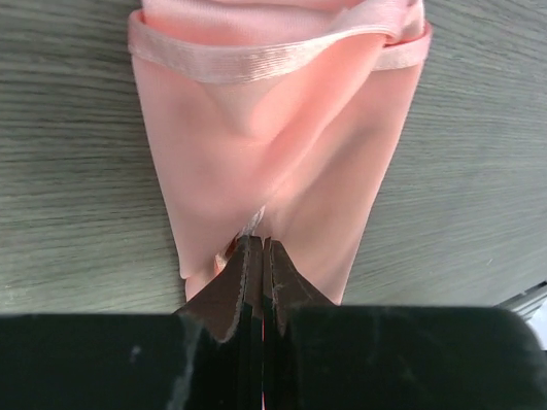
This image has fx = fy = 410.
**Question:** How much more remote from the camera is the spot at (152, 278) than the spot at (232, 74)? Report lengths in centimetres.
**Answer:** 3.9

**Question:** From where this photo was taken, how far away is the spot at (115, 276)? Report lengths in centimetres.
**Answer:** 13.2

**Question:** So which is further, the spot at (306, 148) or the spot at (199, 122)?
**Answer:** spot at (306, 148)

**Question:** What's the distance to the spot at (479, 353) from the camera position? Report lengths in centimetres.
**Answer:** 3.2

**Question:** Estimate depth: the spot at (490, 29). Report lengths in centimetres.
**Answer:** 17.1

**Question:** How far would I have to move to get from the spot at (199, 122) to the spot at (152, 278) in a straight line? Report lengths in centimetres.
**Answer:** 6.2

